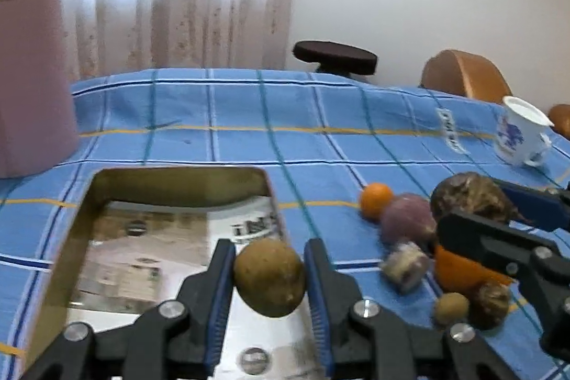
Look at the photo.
how wide the small brown-green round fruit near (268,267) is? Answer in a sentence.
=> To fit around the small brown-green round fruit near (268,267), the fingers should spread 2.8cm.
dist the white mug near (521,142) to the blue checked cloth near (323,134)? Answer in a sentence.
=> The direct distance between the white mug near (521,142) and the blue checked cloth near (323,134) works out to 34.9cm.
Which of the two, the blue checked cloth near (323,134) or the small brown-green round fruit near (268,267), is further from the camera? Answer in a sentence.
=> In terms of distance to the camera, between the blue checked cloth near (323,134) and the small brown-green round fruit near (268,267) the larger belongs to the blue checked cloth.
Quick one: depth of the white mug near (521,142)? Answer in a sentence.
=> Measured from the camera, the white mug near (521,142) is 41.4cm away.
